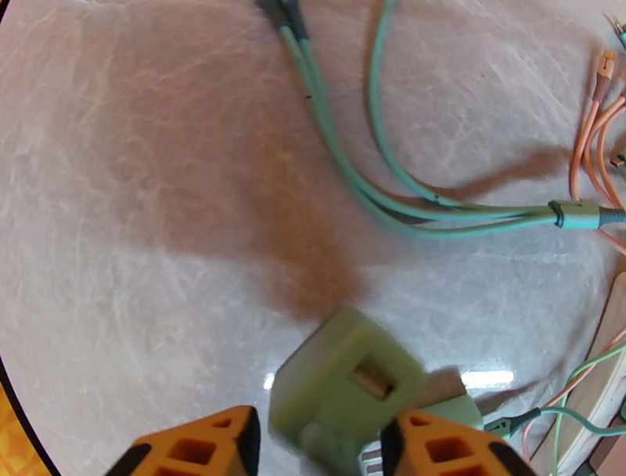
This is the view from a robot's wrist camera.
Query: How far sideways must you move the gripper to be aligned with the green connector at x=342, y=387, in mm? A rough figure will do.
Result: right by 5 millimeters
